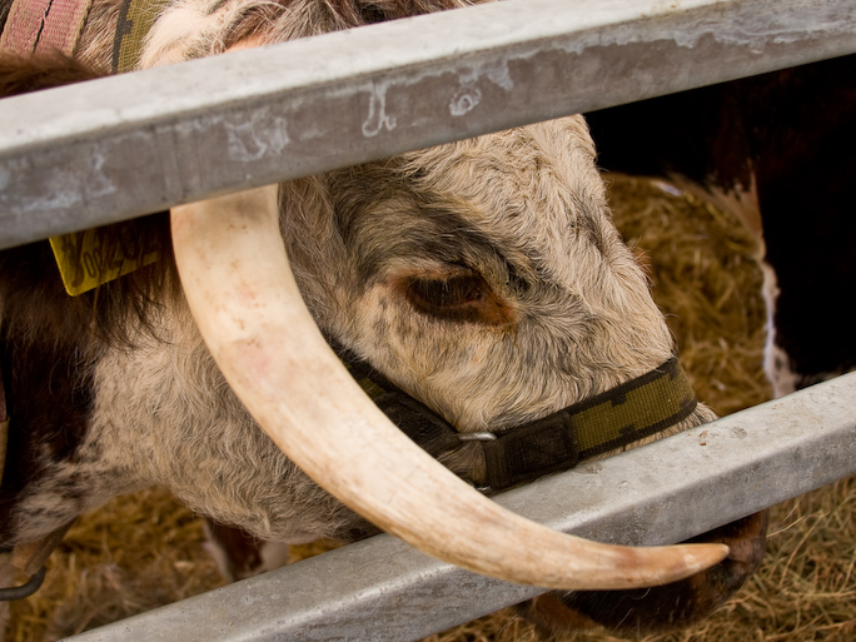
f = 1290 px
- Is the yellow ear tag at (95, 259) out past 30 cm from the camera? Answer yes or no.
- Yes.
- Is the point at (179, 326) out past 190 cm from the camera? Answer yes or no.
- No.
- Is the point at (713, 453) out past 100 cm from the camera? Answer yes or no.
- No.
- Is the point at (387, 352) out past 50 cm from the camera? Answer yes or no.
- Yes.
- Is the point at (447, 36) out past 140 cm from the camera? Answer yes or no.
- No.
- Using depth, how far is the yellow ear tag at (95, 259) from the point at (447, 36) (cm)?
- I'd say 25.1 cm.
